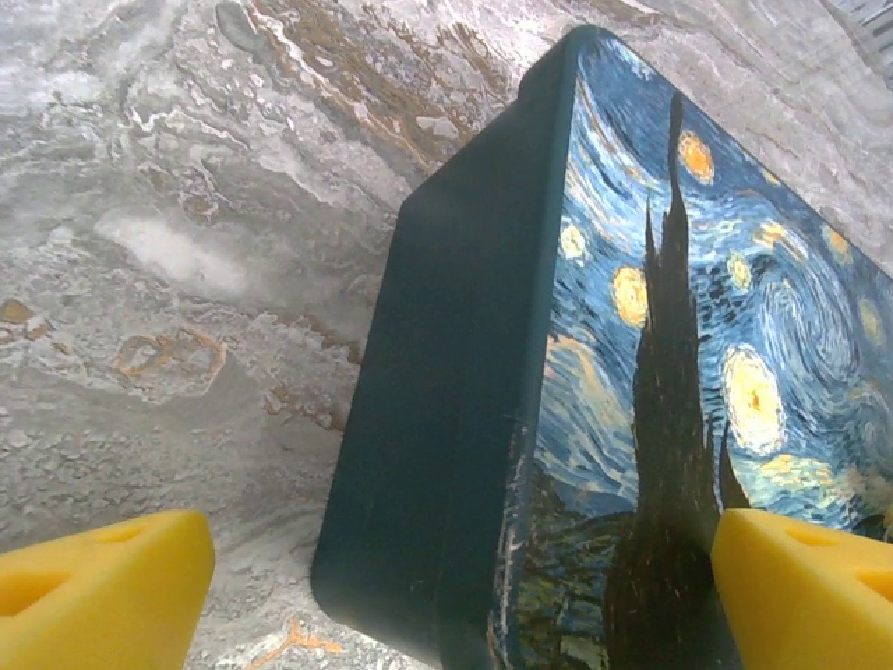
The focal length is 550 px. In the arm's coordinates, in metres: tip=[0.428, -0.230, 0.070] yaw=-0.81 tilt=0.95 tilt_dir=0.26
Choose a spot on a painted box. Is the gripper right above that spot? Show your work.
Painted box: pixel (628, 342)
Where the gripper would land: (461, 541)
Gap right in the picture ≈ 0.018 m
Gap up in the picture ≈ 0.032 m
Picture right, in the arm's axes = (cos(yaw), sin(yaw)) = (cos(-0.81), sin(-0.81)) = (0.689, -0.724)
Picture up, in the arm's axes = (-sin(yaw), cos(yaw)) = (0.724, 0.689)
Move = gap right · picture right + gap up · picture up = 0.018 · (0.689, -0.724) + 0.032 · (0.724, 0.689) = (0.036, 0.009) m
Goal = tip + move = (0.428, -0.230) + (0.036, 0.009) = (0.464, -0.221) m
Length of the move = √(0.036² + 0.009²) = 0.037 m
Lined up (within 0.02 m)? 0.037 ≥ 0.02, so no
